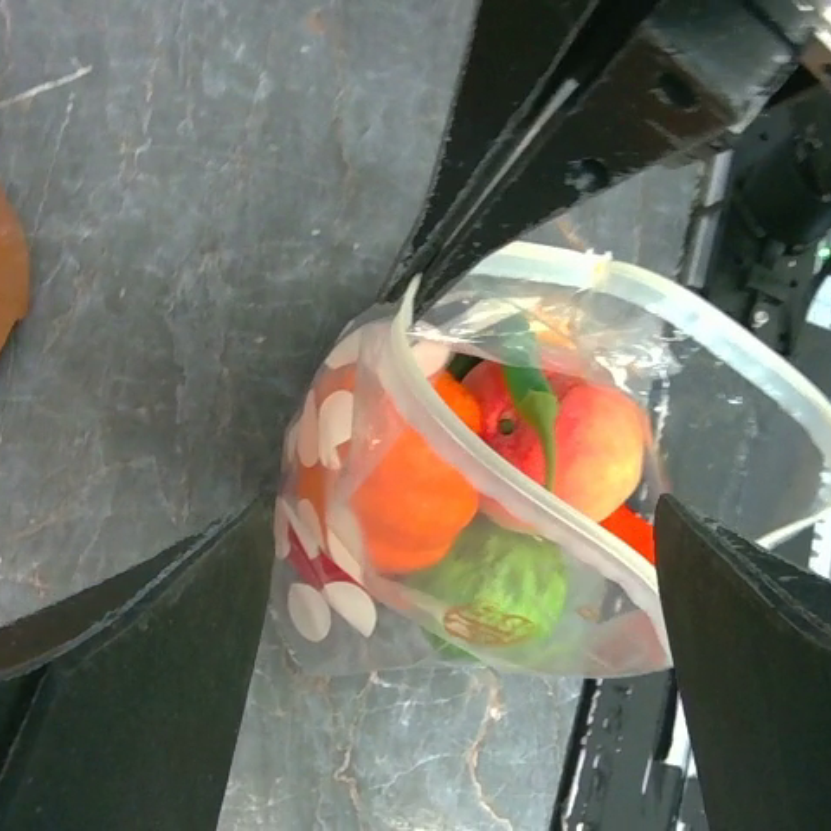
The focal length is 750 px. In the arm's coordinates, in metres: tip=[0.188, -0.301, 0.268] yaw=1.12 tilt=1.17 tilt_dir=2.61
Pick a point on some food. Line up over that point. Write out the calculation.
Food: at (598, 419)
Where the gripper would land: (419, 546)
Offset right in the image ≈ 0.070 m
Offset up in the image ≈ 0.051 m
Image right, in the arm's axes = (cos(yaw), sin(yaw)) = (cos(1.12), sin(1.12)) = (0.436, 0.900)
Image up, in the arm's axes = (-sin(yaw), cos(yaw)) = (-0.900, 0.436)
Move = offset right * image right + offset up * image up = 0.070 * (0.436, 0.900) + 0.051 * (-0.900, 0.436) = (-0.015, 0.085) m
New position = tip + move = (0.188, -0.301) + (-0.015, 0.085) = (0.173, -0.216) m
Length of the move = sqrt((-0.015)^2 + 0.085^2) = 0.086 m
Lined up already (within 0.02 m)? 0.086 >= 0.02, so no
